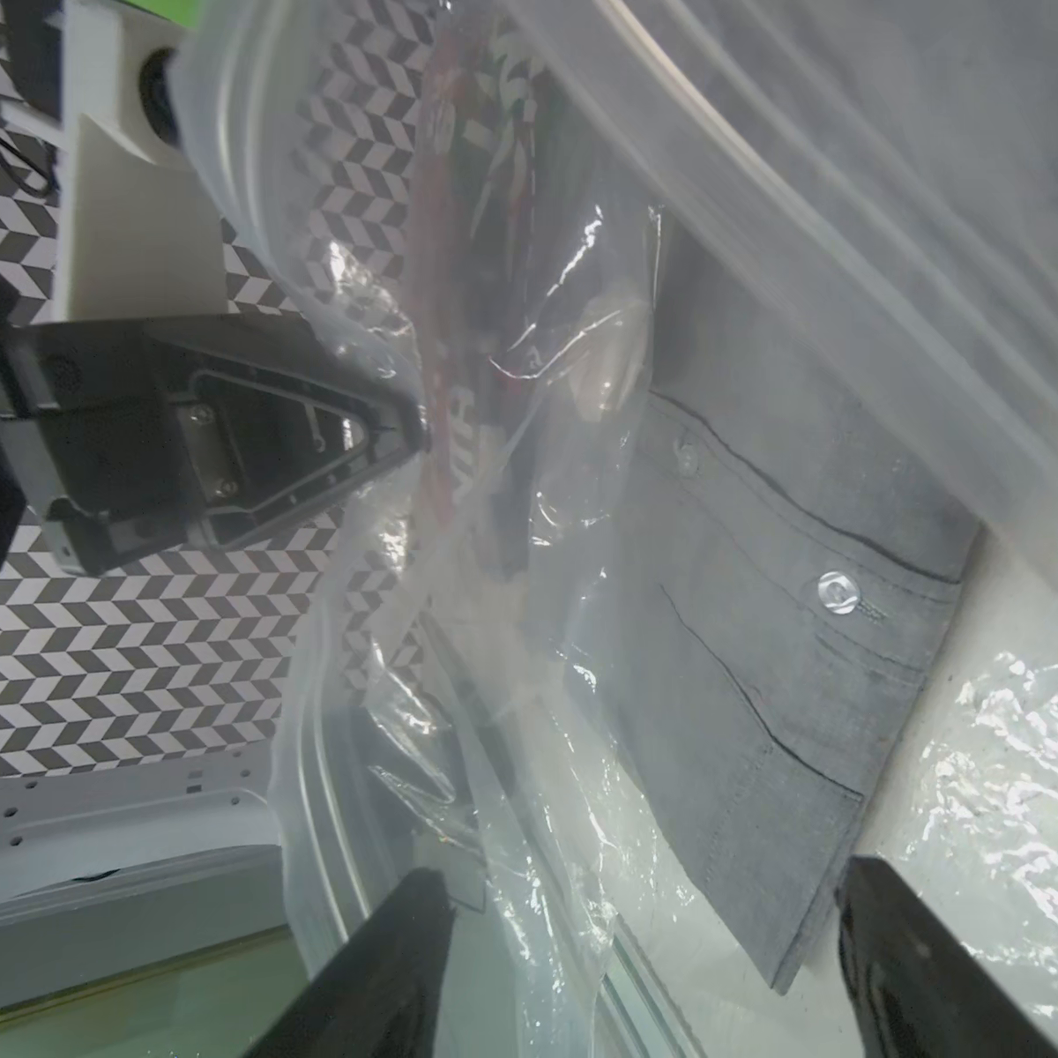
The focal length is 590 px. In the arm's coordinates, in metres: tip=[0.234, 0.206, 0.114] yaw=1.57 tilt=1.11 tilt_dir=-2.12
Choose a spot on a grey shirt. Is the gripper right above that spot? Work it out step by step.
Grey shirt: at (771, 567)
Spot straight below the gripper: (968, 765)
Gap right in the image ≈ -0.056 m
Gap up in the image ≈ 0.045 m
Image right, in the arm's axes = (cos(yaw), sin(yaw)) = (cos(1.57), sin(1.57)) = (0.001, 1.000)
Image up, in the arm's axes = (-sin(yaw), cos(yaw)) = (-1.000, 0.001)
Move = gap right × image right + gap up × image up = -0.056 × (0.001, 1.000) + 0.045 × (-1.000, 0.001) = (-0.045, -0.056) m
New position = tip + move = (0.234, 0.206) + (-0.045, -0.056) = (0.189, 0.150) m
Distance to move = √((-0.045)² + (-0.056)²) = 0.072 m
Lined up (within 0.02 m)? 0.072 ≥ 0.02, so no
